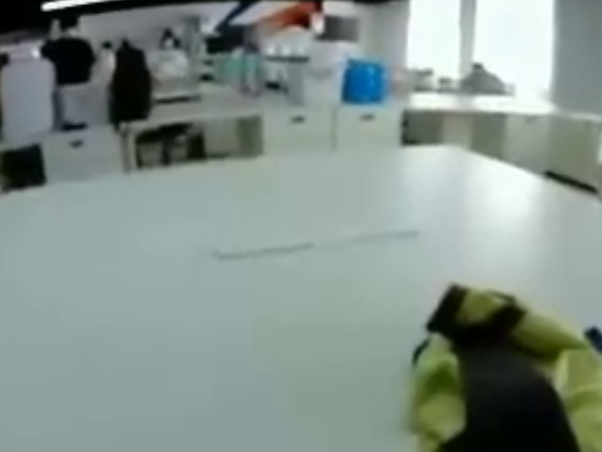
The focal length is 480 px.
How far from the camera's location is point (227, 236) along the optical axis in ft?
2.197

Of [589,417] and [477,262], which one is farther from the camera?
[477,262]

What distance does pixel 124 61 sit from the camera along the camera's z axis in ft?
7.143

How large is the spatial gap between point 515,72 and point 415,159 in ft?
15.223

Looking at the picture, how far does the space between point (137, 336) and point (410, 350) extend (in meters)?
0.255

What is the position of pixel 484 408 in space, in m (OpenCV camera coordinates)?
(0.114, 0.114, 0.266)

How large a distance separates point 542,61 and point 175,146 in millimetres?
4059

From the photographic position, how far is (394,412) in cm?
32.1

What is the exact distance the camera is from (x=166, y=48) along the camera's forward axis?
578.9 cm

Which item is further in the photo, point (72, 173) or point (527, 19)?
point (527, 19)

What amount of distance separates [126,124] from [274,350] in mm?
2174

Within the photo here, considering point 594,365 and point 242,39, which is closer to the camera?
point 594,365

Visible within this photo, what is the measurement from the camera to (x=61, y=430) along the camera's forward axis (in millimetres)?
306

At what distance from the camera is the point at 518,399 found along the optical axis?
0.269 m

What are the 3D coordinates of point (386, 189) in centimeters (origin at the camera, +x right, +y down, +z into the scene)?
(15.9, -7.1, 88.6)

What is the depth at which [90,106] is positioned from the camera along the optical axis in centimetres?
226.8

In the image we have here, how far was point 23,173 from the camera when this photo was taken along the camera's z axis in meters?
2.350

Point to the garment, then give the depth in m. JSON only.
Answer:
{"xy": [538, 410], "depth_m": 0.258}
